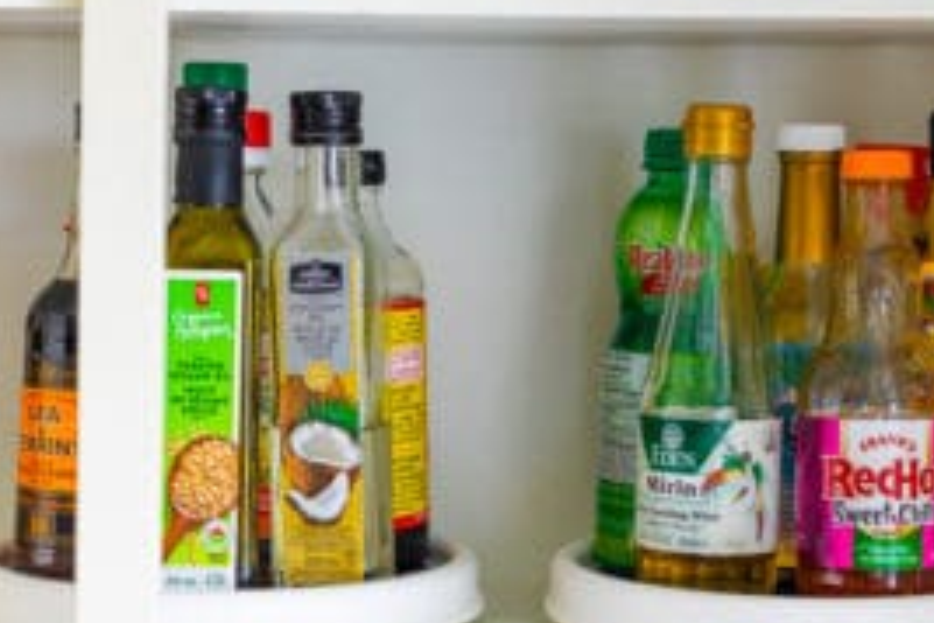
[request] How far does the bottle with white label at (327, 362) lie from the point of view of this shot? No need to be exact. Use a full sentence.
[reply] The range from the camera to the bottle with white label at (327, 362) is 1.5 m.
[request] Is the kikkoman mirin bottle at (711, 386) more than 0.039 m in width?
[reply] Yep.
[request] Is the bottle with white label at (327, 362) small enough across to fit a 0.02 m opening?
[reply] Nope.
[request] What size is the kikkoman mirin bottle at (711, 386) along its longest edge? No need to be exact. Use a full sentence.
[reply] Lengthwise, the kikkoman mirin bottle at (711, 386) comes in at around 0.2 m.
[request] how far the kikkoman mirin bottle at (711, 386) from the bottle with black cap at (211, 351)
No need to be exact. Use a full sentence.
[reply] The vector from the kikkoman mirin bottle at (711, 386) to the bottle with black cap at (211, 351) has a length of 0.2 m.
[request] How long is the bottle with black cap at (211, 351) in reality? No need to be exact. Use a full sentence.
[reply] The physical length of the bottle with black cap at (211, 351) comes to roughly 0.2 m.
